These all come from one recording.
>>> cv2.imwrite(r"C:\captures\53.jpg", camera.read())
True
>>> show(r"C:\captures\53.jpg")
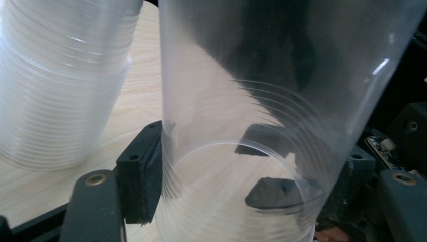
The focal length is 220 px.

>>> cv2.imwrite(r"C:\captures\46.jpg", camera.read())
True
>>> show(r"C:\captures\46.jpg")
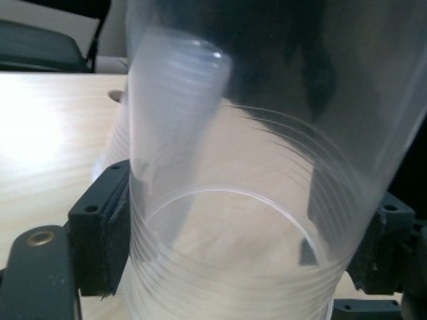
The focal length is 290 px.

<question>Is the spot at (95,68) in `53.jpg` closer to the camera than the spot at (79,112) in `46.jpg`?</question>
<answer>Yes.</answer>
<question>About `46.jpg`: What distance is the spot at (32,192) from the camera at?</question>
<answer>261mm.</answer>
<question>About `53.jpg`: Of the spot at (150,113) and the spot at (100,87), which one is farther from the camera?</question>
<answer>The spot at (150,113).</answer>
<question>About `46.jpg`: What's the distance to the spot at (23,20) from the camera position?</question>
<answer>1210mm.</answer>
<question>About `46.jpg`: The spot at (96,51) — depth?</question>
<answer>1110mm.</answer>
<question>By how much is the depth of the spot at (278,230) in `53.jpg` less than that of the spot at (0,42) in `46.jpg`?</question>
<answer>879mm.</answer>
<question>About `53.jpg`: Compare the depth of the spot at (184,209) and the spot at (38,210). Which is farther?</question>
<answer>The spot at (38,210).</answer>
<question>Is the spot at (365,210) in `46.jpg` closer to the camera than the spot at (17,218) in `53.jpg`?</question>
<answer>Yes.</answer>
